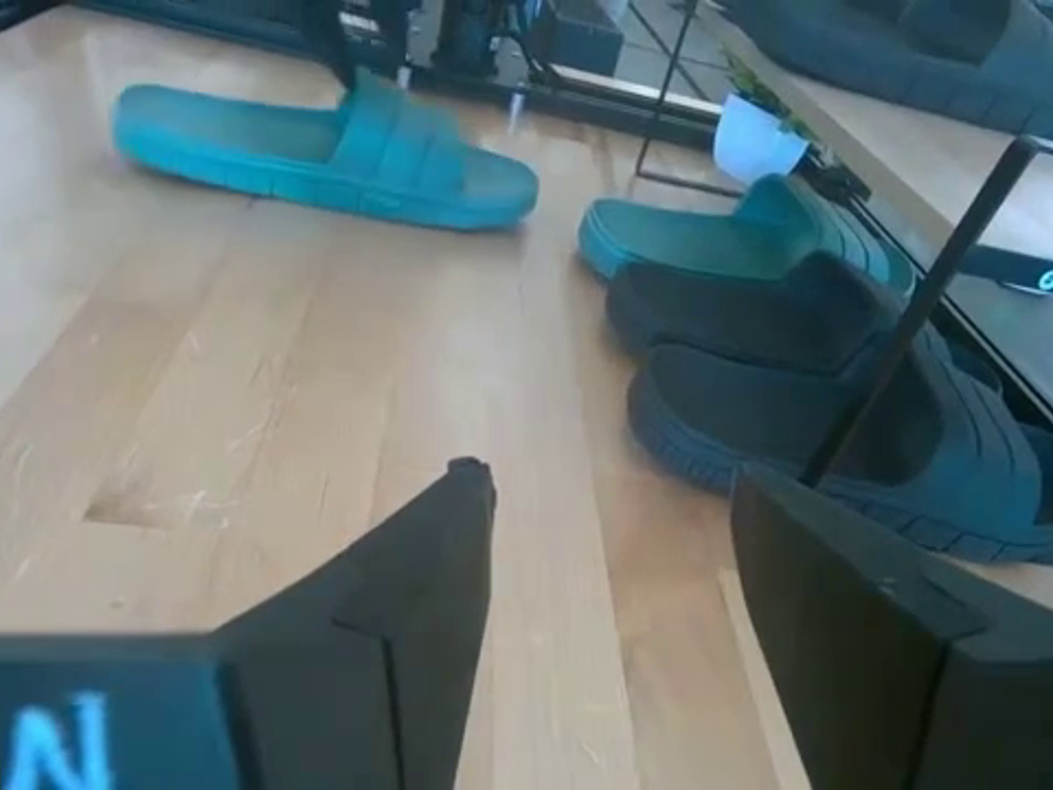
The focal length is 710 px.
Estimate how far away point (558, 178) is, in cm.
58.2
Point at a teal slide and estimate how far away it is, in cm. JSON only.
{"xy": [374, 156], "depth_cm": 44.1}
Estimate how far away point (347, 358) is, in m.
0.348
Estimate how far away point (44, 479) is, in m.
0.256
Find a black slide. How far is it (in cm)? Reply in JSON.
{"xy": [972, 62], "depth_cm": 39.2}
